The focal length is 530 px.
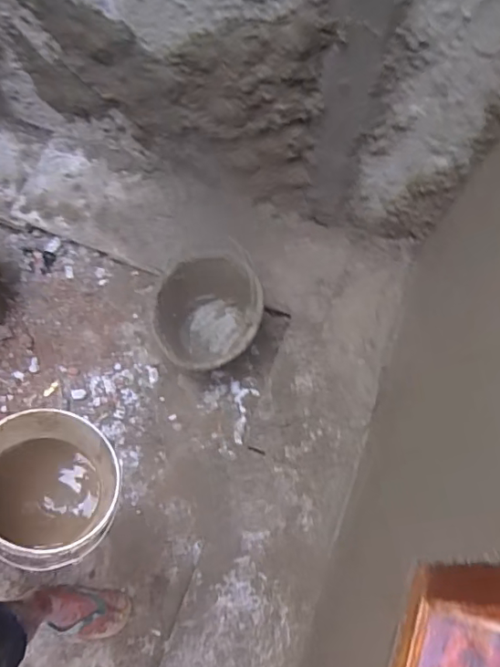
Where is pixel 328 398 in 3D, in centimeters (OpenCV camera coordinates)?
(20.0, 19.1, 139.3)

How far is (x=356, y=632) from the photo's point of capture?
113.0 centimetres

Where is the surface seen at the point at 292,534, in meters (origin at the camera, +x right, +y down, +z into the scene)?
(0.099, 0.503, 1.235)

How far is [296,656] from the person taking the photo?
3.667 ft

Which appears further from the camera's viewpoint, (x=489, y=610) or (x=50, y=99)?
(x=50, y=99)

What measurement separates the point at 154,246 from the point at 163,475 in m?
0.65

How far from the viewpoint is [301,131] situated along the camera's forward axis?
1372 millimetres

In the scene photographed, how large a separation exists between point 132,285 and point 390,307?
72.5cm

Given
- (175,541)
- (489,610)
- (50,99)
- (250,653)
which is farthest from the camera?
(50,99)

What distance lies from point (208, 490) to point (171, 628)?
33.5 centimetres

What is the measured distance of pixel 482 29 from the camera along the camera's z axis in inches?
42.55

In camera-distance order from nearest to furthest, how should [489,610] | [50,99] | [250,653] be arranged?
[489,610]
[250,653]
[50,99]

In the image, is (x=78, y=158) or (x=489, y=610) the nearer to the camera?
(x=489, y=610)

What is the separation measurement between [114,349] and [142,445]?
29.1 cm

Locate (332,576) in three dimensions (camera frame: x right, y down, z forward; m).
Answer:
(0.191, 0.588, 1.192)

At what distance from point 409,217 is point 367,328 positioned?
0.32 m

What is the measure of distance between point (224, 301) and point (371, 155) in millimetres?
517

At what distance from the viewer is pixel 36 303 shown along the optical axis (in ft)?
4.99

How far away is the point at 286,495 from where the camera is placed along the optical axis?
4.223 ft

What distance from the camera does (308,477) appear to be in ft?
4.28

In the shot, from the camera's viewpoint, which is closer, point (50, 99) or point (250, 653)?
point (250, 653)

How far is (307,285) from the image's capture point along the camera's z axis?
146.5 cm

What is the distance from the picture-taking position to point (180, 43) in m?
1.29
